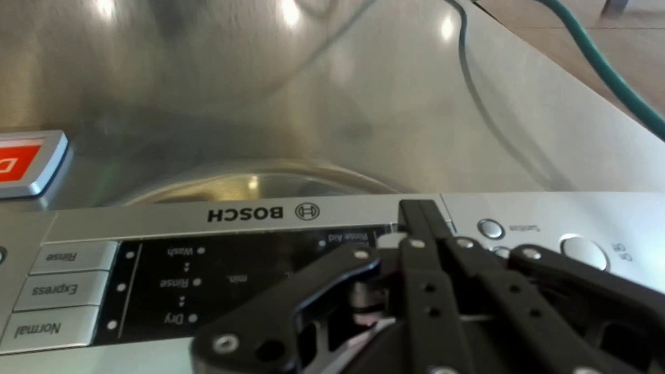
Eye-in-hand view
* **farther from camera (the dark display located at <241, 281> vs the round Sanitize button located at <490, 228>):** the round Sanitize button
* **larger camera distance the point at <338, 259> or the point at <537, 236>:** the point at <537, 236>
* **larger camera distance the point at <119, 213> or the point at <367, 114>:** the point at <367, 114>
* **which nearer the point at <214, 221> or the point at <20, 329>:** the point at <20, 329>
